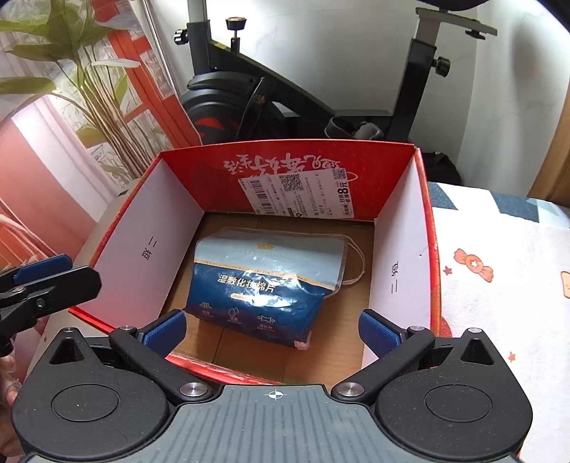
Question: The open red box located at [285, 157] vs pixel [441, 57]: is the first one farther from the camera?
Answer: No.

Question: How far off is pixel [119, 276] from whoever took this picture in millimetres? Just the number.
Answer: 259

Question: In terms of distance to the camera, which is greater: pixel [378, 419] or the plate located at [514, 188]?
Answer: Plate not found.

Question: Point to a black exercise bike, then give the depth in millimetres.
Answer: [249, 103], 672 millimetres

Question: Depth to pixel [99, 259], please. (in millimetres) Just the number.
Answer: 238

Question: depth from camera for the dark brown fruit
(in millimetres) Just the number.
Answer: No dark brown fruit in view.

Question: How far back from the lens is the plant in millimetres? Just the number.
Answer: 376

